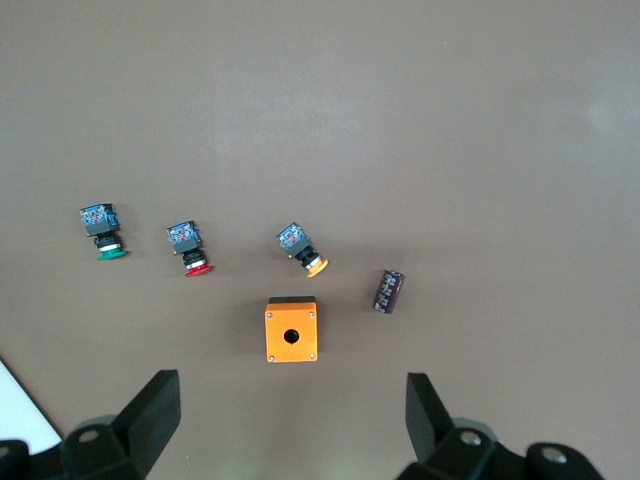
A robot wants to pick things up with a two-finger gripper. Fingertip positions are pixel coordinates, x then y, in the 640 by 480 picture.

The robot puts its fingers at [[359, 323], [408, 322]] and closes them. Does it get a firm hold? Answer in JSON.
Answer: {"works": false, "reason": "misses"}

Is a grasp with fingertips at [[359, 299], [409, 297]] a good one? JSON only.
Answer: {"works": true}

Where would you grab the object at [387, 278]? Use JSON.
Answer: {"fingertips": [[372, 286], [402, 294]]}

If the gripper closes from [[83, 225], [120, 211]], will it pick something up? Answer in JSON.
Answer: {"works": true}

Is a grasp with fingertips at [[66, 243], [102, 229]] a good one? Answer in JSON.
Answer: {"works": false, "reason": "finger_hits_object"}

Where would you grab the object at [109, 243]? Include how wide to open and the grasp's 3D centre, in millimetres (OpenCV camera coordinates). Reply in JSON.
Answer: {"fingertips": [[88, 205], [119, 259]], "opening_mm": 90, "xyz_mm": [-322, -13, 568]}

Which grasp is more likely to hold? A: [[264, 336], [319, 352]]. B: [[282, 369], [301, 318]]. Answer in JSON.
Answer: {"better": "A", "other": "finger_hits_object"}

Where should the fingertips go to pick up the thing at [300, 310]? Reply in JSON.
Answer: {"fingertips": [[261, 328], [322, 327]]}

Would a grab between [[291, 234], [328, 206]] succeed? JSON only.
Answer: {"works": false, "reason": "finger_hits_object"}

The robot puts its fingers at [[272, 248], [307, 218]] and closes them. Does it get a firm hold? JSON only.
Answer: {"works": true}

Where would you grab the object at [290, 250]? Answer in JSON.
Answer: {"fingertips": [[288, 259], [316, 236]]}

